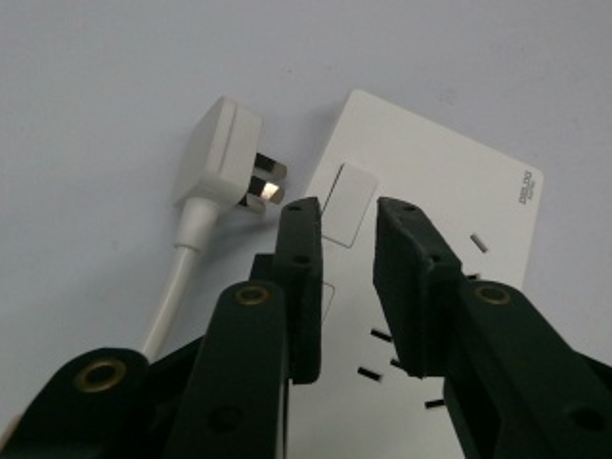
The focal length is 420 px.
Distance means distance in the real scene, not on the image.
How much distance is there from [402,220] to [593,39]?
216 mm

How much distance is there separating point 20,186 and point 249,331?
5.44 inches

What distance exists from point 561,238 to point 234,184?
0.15 metres

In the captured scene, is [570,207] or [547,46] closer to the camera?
[570,207]

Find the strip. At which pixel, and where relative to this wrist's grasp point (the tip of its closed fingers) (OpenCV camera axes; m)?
[450, 180], offset (0.041, -0.020, 0.042)

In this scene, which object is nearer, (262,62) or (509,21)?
(262,62)

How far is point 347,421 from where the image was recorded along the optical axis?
4.87 inches

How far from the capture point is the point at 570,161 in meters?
0.20

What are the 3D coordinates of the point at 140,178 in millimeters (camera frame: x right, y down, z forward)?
(-65, -20, 165)

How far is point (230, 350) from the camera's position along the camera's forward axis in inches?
2.47

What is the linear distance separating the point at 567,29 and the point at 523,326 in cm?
22.8

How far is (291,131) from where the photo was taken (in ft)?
0.59

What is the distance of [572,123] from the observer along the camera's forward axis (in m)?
0.20

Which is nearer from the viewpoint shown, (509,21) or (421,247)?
(421,247)

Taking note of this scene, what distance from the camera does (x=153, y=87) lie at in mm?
178

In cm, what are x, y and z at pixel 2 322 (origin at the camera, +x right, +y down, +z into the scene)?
(-10.3, 3.2, 14.3)

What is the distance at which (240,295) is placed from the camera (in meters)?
0.07

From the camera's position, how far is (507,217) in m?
0.15
